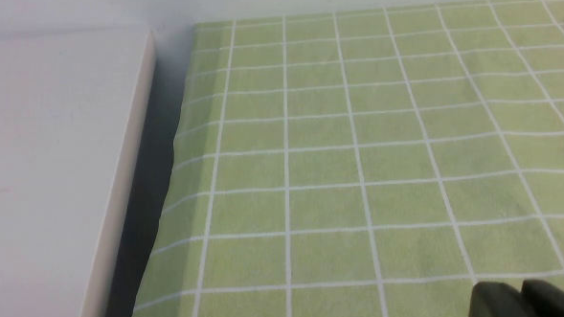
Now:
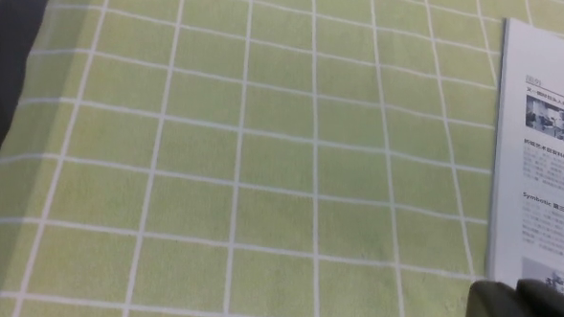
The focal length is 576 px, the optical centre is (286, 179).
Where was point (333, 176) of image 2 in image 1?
[452, 161]
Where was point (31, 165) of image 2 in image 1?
[189, 203]
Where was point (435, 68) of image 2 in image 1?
[525, 67]
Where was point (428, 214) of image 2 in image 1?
[558, 172]
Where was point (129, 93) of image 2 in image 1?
[256, 141]
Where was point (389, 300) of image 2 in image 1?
[541, 245]
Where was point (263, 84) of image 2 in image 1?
[368, 111]
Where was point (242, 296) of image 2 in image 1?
[392, 263]
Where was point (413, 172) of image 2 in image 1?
[531, 144]
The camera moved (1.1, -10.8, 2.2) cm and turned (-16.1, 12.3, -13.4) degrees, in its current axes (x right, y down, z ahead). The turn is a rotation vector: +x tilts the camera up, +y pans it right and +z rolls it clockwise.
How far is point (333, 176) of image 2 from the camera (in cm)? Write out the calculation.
In image 1: (452, 161)
Lens distortion: small
Corrected for the turn = (452, 161) rotated by (16.1, -12.3, 13.4) degrees = (347, 24)
Parallax in y = 24 - 176 = -152 px
Pixels from centre = 24 - 179 = -155 px
Depth = (focal length × move down - pixels from centre × move ahead) / parallax = (576 × (-10.8) - (-155) × 2.2) / (-152) = (-6220.8 - (-341)) / (-152) = -5879.8 / (-152) = 38.7 cm
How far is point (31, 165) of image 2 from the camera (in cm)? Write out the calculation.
In image 1: (189, 203)
Lens distortion: small
Corrected for the turn = (189, 203) rotated by (16.1, -12.3, 13.4) degrees = (66, -6)
Parallax in y = -6 - 165 = -171 px
Pixels from centre = -6 - 179 = -185 px
Depth = (focal length × move down - pixels from centre × move ahead) / parallax = (576 × (-10.8) - (-185) × 2.2) / (-171) = (-6220.8 - (-407)) / (-171) = -5813.8 / (-171) = 34.0 cm
